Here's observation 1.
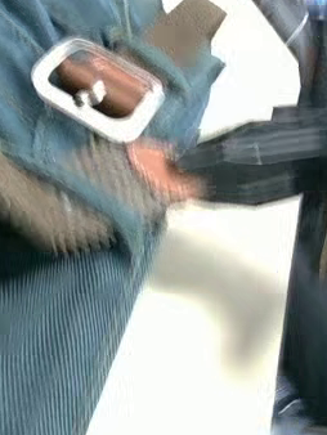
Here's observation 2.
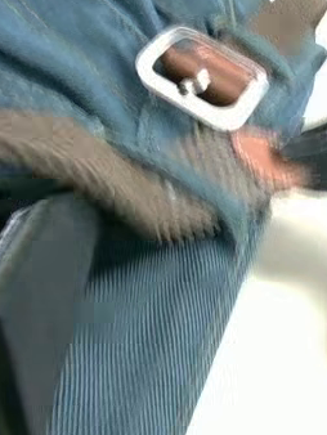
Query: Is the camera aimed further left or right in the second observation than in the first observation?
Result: left
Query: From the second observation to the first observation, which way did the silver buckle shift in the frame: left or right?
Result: left
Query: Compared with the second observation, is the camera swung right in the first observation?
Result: yes
